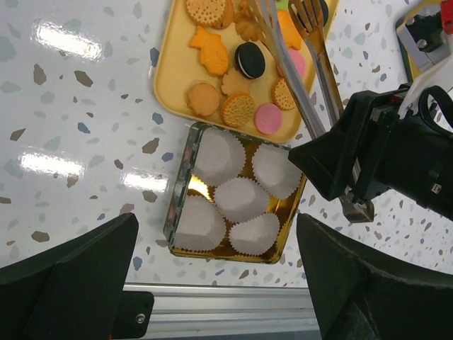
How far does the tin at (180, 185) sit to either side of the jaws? Maybe 0.055 m to the left.
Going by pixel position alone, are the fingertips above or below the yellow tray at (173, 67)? The fingertips appear below the yellow tray at (173, 67) in the image.
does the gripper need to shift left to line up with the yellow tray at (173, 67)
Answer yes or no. Yes
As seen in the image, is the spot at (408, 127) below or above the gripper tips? The spot at (408, 127) appears above the gripper tips in the image.
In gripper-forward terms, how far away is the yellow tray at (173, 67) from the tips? Something like 0.242 m.
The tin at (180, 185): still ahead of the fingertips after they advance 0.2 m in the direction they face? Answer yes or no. No
